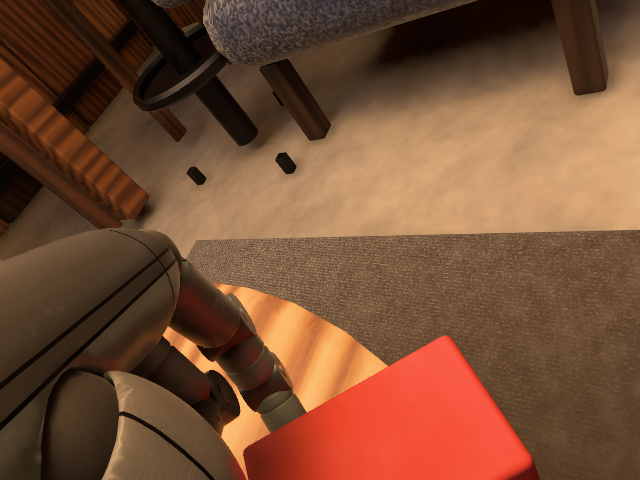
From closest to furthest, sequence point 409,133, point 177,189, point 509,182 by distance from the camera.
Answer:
point 509,182 < point 409,133 < point 177,189

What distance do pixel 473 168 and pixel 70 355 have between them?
1083 mm

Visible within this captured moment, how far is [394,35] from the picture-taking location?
1.63 meters

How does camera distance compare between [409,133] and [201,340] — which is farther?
[409,133]

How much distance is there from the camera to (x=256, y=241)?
131.7 cm

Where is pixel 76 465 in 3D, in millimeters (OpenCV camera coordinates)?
(-35, 33, 75)

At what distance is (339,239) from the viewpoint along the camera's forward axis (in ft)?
3.81

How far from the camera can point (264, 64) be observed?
1.28m

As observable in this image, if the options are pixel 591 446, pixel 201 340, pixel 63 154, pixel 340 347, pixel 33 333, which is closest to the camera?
pixel 33 333

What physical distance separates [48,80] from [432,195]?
2210 mm

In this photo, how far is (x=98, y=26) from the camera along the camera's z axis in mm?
2727

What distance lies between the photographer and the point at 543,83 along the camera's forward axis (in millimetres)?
1142

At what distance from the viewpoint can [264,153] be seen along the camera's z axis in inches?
62.57

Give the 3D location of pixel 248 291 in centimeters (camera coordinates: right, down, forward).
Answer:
(-5.7, 4.1, 41.2)

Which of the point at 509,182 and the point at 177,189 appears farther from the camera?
the point at 177,189

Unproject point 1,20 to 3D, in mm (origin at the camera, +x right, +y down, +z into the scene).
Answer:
(-1446, -996, 2358)

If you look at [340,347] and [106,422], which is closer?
[106,422]

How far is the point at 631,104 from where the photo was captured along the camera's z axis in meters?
0.98

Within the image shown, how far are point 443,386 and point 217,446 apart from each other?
0.348ft

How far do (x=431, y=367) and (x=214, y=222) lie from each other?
4.438 feet

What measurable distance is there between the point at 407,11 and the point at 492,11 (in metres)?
0.57

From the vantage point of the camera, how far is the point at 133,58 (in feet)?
9.47

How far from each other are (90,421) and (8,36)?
285.6 centimetres
